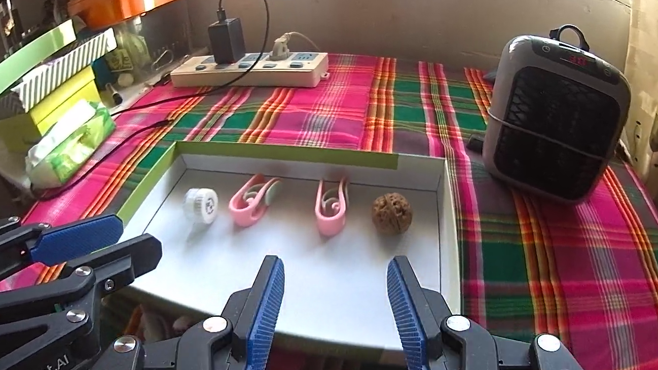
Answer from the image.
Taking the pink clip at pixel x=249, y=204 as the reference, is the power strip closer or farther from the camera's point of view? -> Farther.
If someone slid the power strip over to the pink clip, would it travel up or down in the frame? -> Down.
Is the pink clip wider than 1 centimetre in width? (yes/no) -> Yes.
